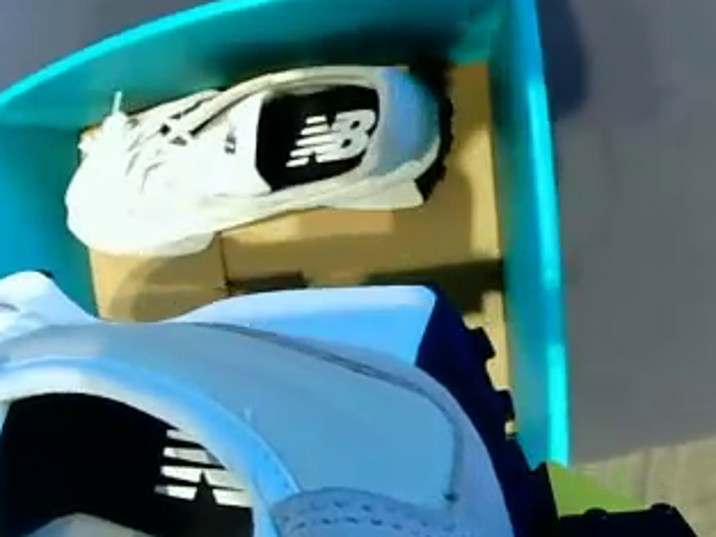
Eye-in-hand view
The spot at 460,58 is more remote from the camera than the spot at 563,426 by 102 mm.
Between the spot at 616,403 and the spot at 419,275, the distance is 191 mm.
The distance separating the spot at 506,108 and the spot at 108,170 is roughly 254 mm.
The camera is separated from the spot at 506,108 by 248 mm.
In camera coordinates, the spot at 616,403 has a depth of 337 mm.
In the real scene, the spot at 657,478 and the spot at 460,58 are separated by 1368 mm, point to point.
Of the spot at 108,170 and the spot at 419,275, the one with the larger depth is the spot at 419,275.
From where the picture was taken, the spot at 657,478 is about 1122 mm away.
